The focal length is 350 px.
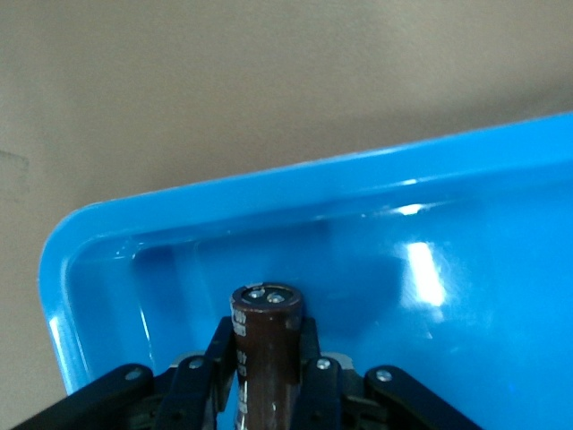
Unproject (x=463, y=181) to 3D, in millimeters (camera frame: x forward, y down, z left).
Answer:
(113, -12, -57)

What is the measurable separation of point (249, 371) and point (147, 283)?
67 mm

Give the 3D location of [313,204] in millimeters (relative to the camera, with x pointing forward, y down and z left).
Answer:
(120, -5, -8)

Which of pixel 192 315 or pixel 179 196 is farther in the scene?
pixel 192 315

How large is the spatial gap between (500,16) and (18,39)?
0.21m

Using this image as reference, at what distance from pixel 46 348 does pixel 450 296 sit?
0.20 metres

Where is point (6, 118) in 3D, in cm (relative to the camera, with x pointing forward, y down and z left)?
(16.6, -4.8, 13.6)

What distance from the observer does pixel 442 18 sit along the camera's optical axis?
0.13 m

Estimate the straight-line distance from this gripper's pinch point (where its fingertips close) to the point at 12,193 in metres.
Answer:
0.15

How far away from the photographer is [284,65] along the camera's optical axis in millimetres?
143

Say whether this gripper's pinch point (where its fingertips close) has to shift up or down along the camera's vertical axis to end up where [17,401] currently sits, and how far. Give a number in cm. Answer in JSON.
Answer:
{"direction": "down", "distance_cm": 3.9}

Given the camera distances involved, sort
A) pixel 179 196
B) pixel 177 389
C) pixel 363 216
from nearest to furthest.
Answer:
pixel 177 389 → pixel 179 196 → pixel 363 216

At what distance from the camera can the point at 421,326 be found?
0.493 ft

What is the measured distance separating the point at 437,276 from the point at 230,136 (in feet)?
0.35

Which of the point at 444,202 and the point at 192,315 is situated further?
the point at 192,315

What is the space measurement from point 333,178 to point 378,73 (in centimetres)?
5.4

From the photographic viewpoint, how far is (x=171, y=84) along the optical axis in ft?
0.50

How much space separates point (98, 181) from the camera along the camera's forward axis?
0.16m

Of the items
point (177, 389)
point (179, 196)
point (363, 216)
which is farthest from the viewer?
point (363, 216)

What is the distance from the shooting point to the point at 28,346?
0.607 ft

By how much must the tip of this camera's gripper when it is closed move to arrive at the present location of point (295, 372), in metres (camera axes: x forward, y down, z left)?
(-0.029, -0.002, -0.013)

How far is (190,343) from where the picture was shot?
16.7 cm

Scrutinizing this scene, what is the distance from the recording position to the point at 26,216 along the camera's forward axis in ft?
0.57

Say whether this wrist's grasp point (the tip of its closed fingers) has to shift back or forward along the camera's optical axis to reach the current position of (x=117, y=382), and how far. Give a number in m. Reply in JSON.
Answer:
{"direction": "back", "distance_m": 0.058}

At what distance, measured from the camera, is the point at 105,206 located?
0.13m

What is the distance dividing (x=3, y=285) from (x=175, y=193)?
130 mm
